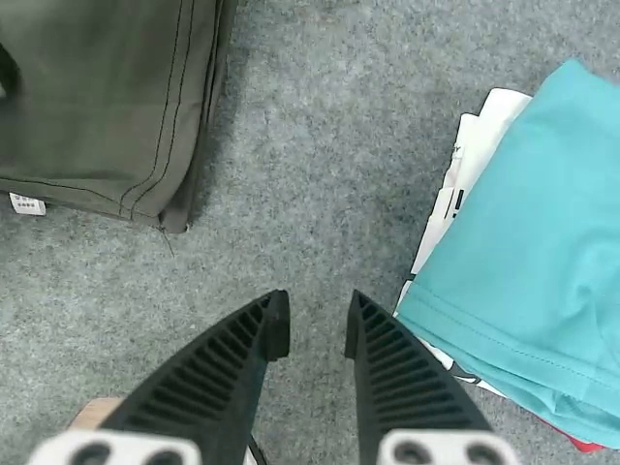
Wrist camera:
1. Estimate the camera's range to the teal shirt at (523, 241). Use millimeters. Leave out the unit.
227
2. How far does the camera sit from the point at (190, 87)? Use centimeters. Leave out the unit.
24.8
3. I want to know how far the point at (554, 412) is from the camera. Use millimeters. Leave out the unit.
226
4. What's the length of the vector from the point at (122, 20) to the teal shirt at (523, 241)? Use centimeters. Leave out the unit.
24.5
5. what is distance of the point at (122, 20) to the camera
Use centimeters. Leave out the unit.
24.3
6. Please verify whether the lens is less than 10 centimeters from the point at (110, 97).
nope
